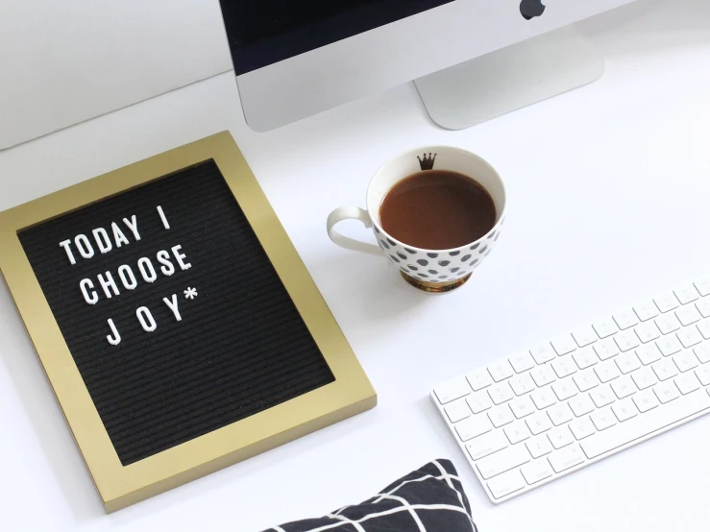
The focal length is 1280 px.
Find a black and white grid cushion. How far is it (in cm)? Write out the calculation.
Position in the image: (403, 506)
Edges: (264, 531), (464, 495)
Size in pixels = √((464 − 264)² + (531 − 495)²) = 203 px
True size ≈ 13.9 cm
Depth = focal length × true size ÷ size in pixels = 1280 × 13.9 ÷ 203 = 87.6 cm
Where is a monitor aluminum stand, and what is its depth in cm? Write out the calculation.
Position in the image: (510, 78)
Edges: (426, 105), (597, 51)
Size in pixels = √((597 − 426)² + (105 − 51)²) = 179 px
True size ≈ 16.1 cm
Depth = focal length × true size ÷ size in pixels = 1280 × 16.1 ÷ 179 = 115.1 cm
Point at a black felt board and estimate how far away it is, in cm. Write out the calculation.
Position in the image: (212, 328)
Edges: (88, 207), (256, 412)
Size in pixels = √((256 − 88)² + (412 − 207)²) = 265 px
True size ≈ 20.8 cm
Depth = focal length × true size ÷ size in pixels = 1280 × 20.8 ÷ 265 = 100.5 cm
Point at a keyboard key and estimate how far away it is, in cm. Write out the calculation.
Position in the image: (502, 461)
Edges: (478, 471), (528, 452)
Size in pixels = √((528 − 478)² + (471 − 452)²) = 53 px
True size ≈ 3.9 cm
Depth = focal length × true size ÷ size in pixels = 1280 × 3.9 ÷ 53 = 94.2 cm
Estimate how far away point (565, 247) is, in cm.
104.2
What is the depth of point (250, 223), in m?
1.056
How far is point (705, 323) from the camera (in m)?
0.979
